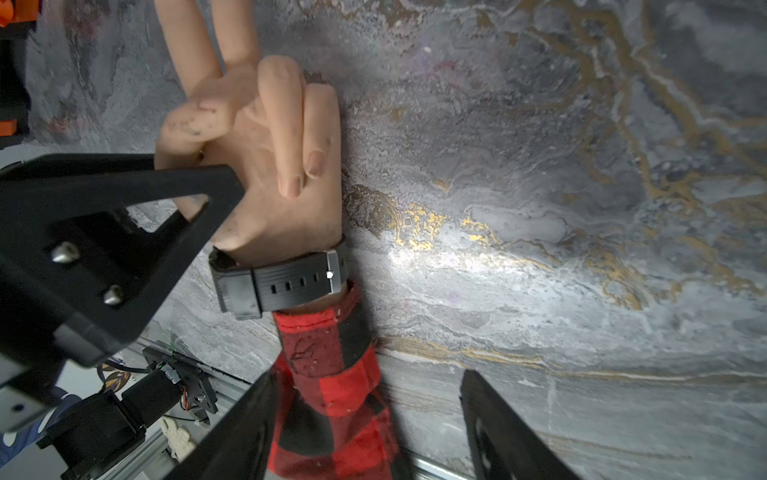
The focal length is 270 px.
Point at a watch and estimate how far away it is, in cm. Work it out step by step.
Pixel: (285, 281)
Edges: (215, 286), (347, 277)
Apparent size = √((347 - 215)² + (286 - 277)²) = 132 px
True size ≈ 7.1 cm
Depth = focal length × true size / apparent size = 270 × 7.1 / 132 = 14.5 cm
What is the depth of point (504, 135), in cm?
11.6
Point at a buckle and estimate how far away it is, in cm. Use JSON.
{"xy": [334, 274], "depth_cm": 15.5}
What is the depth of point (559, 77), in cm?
10.2
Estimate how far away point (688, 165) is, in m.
0.09
